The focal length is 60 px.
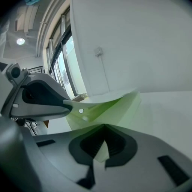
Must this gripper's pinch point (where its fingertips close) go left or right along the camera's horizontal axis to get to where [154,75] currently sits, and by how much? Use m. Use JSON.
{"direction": "right", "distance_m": 0.450}

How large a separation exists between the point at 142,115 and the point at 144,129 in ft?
0.231

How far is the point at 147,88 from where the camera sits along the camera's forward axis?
0.360 m

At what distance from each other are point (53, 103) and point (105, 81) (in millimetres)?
593

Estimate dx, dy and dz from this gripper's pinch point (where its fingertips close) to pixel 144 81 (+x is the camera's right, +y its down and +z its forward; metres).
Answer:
(0.392, -0.183, 0.255)

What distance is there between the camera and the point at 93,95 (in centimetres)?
82.3

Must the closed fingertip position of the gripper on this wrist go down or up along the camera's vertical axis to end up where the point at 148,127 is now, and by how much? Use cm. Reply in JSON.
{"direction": "down", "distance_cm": 4.4}

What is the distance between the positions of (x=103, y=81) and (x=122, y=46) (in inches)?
16.00

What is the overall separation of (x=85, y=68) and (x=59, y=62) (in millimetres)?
2033

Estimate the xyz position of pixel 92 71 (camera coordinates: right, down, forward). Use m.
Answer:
(-0.051, -0.313, 0.683)

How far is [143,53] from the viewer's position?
289 mm

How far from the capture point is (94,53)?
57.8cm

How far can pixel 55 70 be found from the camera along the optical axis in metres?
2.286

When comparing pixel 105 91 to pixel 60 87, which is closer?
pixel 60 87

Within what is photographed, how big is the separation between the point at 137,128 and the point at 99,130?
0.136 metres

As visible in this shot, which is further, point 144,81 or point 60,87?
point 144,81

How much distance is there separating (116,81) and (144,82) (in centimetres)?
26.0

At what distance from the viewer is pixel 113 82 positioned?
0.561 metres

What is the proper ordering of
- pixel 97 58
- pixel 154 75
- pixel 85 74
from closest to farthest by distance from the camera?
pixel 154 75 → pixel 97 58 → pixel 85 74

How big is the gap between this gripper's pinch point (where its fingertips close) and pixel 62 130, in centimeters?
26.5

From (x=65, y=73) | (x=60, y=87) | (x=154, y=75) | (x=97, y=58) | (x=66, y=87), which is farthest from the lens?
(x=66, y=87)

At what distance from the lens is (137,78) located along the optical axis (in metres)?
0.396

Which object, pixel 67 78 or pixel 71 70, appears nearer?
pixel 71 70

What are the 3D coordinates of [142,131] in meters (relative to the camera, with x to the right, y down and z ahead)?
(0.132, 0.105, 0.115)

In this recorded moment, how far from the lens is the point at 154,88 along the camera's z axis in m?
0.316

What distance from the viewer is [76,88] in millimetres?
1688

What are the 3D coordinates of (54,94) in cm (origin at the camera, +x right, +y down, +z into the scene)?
(-7.2, -0.3, 9.1)
